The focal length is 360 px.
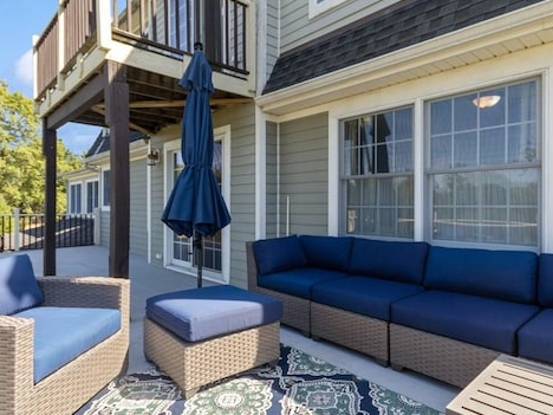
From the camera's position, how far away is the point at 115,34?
3794mm

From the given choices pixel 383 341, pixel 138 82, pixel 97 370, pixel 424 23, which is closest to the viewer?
pixel 97 370

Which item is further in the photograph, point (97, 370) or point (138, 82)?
point (138, 82)

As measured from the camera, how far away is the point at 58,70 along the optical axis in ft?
16.2

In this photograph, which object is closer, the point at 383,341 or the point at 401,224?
the point at 383,341

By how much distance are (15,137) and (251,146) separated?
1575 cm

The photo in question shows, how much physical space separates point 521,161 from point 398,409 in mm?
2321

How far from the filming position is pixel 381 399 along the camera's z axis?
2.44m

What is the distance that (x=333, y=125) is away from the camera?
4532mm

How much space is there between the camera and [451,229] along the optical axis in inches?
143

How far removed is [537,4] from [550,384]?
8.46ft

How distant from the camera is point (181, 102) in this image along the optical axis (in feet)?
17.3

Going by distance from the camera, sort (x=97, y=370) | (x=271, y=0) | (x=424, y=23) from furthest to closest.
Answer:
(x=271, y=0) > (x=424, y=23) > (x=97, y=370)

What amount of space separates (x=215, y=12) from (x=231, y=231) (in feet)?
10.4

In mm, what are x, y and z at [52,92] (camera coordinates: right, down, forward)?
(-3477, -1781, 5500)

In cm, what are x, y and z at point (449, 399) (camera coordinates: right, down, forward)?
(117, 129, 247)

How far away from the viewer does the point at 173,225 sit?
3.71 meters

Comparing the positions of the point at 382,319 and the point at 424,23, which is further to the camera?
the point at 424,23

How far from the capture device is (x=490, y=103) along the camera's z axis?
3351 mm

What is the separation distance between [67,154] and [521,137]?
24.9 m

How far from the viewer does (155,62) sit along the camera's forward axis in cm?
405

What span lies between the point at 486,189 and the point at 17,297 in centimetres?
397

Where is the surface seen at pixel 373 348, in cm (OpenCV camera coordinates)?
(79, 115, 297)
